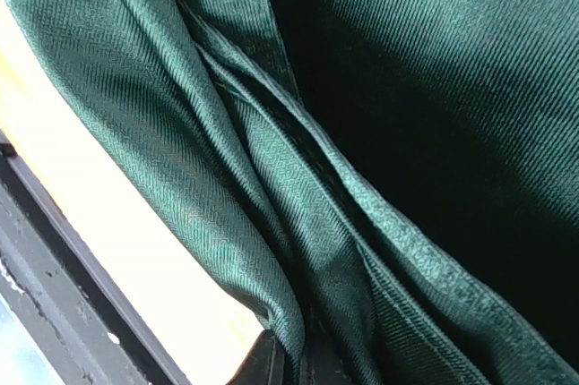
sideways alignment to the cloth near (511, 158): 3.9 centimeters to the right
